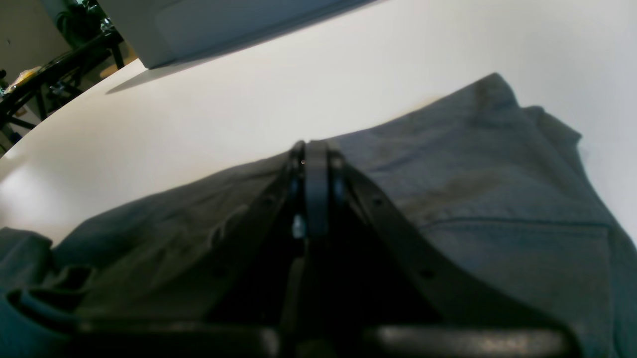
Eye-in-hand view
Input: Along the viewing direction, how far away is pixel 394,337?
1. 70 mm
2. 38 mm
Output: 2
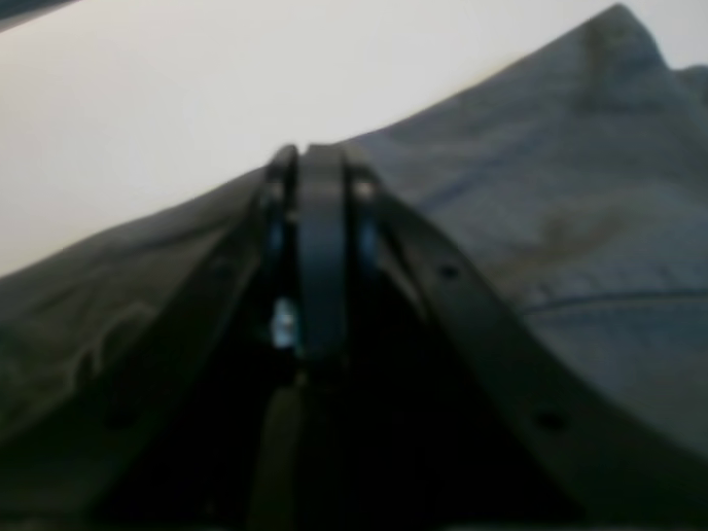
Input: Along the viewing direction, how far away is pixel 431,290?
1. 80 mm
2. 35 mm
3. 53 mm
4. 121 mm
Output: 1
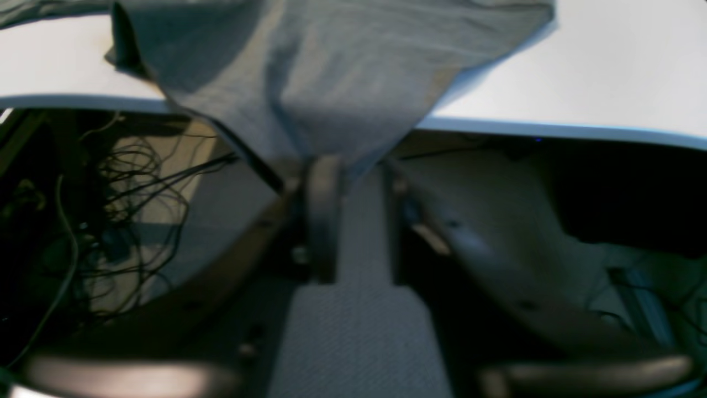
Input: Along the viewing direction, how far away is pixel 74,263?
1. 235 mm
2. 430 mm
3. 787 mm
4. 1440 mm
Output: 3
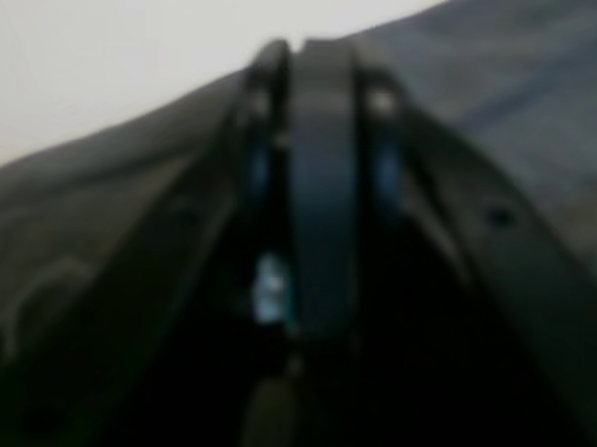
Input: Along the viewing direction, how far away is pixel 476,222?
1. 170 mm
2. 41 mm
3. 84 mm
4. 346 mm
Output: 3
